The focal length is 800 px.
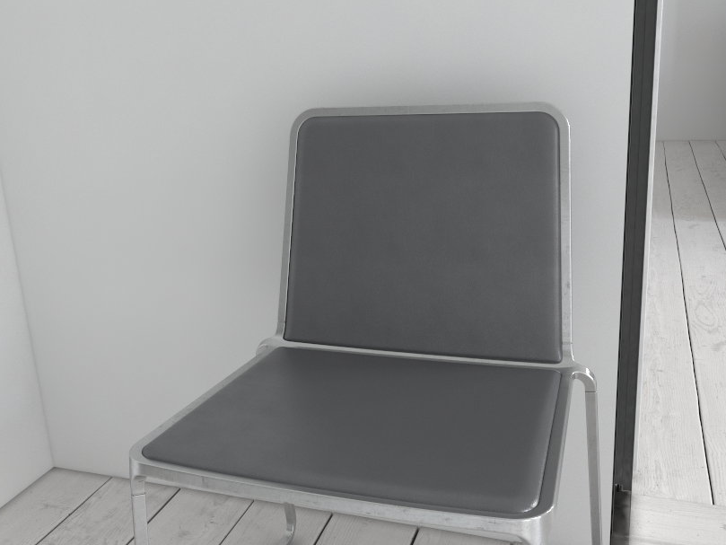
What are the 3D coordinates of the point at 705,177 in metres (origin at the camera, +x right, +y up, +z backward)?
(1.91, 0.53, -4.51)

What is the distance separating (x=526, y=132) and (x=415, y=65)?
245 millimetres

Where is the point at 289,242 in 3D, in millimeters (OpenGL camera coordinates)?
(-116, 47, -1252)

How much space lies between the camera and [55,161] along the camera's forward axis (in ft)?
5.05

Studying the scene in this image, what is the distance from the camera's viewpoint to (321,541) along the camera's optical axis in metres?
1.48

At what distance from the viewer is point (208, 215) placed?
4.81 feet

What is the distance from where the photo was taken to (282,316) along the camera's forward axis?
1.26 m

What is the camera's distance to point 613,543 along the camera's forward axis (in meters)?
1.44

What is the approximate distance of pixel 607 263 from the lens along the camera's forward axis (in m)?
1.26

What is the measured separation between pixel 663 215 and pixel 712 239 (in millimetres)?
452

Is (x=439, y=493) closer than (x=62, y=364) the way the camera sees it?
Yes

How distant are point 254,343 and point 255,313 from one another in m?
0.06

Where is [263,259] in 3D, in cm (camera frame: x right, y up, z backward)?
(-18, 2, -146)

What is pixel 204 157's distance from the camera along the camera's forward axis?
1434mm

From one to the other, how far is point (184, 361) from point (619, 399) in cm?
86

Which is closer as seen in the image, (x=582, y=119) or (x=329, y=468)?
(x=329, y=468)

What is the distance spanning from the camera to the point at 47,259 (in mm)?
1619

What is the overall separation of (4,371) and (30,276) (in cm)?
20

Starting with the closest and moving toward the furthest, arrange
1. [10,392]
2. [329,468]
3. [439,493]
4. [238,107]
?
[439,493] < [329,468] < [238,107] < [10,392]

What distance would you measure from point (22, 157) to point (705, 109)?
5260mm

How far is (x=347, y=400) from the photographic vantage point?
1.03 m

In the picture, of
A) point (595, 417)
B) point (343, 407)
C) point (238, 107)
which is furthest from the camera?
point (238, 107)
